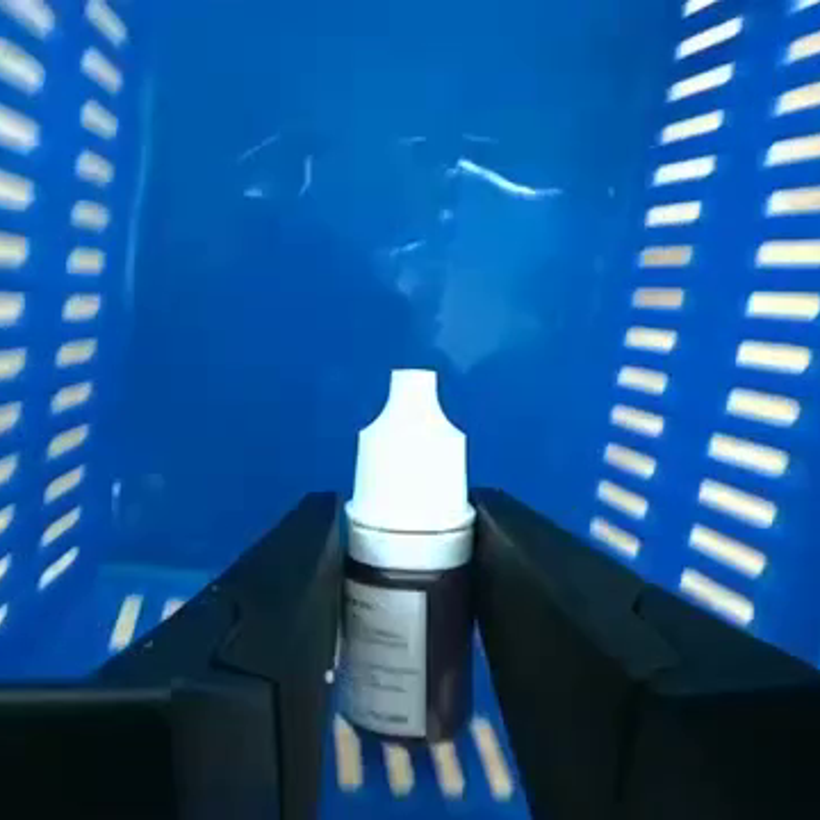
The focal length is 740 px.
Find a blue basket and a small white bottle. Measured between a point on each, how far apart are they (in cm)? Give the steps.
Blue basket: pixel (174, 167), depth ≈ 12.9 cm
Small white bottle: pixel (411, 513), depth ≈ 9.5 cm
Gap across the image ≈ 6.7 cm
Depth gap = 12.9 − 9.5 = 3.4 cm
Total distance = √(gap across the image² + depth gap²) = √(6.7² + 3.4²) = 7.5 cm
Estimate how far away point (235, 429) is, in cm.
13.7
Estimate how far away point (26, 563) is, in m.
0.110
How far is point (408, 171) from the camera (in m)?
0.134
